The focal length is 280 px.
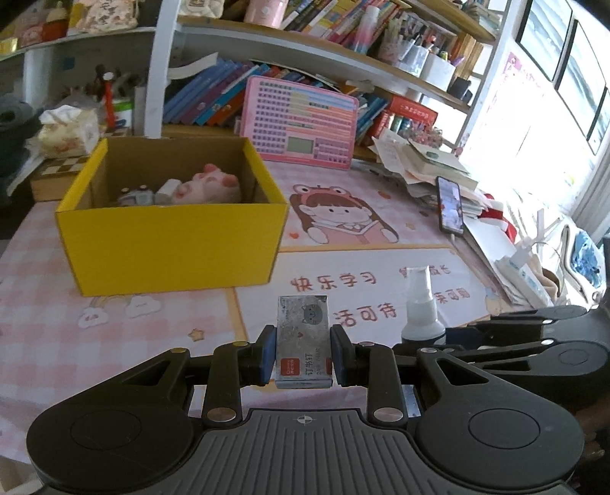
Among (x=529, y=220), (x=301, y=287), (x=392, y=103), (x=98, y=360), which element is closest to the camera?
(x=98, y=360)

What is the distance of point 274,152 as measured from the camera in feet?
2.200

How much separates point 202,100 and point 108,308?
23.07 inches

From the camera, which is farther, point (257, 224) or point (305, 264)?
point (305, 264)

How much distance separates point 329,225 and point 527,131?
1.704 meters

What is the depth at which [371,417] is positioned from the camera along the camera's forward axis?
0.195ft

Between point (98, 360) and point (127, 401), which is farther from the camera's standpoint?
point (98, 360)

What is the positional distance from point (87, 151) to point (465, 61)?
1.099 meters

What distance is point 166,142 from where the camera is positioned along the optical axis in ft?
1.212

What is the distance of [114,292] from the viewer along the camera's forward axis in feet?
0.889

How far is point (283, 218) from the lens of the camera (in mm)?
297

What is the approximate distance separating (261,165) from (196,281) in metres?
0.170

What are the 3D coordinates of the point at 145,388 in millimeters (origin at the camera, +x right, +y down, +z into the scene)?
(-45, 35, 65)

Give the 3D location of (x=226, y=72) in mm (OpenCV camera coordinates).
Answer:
(-202, -484, 583)

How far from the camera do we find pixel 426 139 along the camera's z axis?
847 millimetres

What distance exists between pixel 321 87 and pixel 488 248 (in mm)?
623

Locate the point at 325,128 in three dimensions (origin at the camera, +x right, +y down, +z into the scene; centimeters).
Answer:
(5.0, -35.7, 69.8)

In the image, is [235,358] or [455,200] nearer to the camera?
[235,358]

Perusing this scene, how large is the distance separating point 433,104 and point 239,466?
4.104 feet

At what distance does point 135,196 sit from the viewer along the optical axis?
0.358 metres

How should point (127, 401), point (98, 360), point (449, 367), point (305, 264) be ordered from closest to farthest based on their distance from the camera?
point (127, 401) → point (449, 367) → point (98, 360) → point (305, 264)

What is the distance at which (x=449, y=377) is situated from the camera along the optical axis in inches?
3.11

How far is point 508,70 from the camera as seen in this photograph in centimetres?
93.3
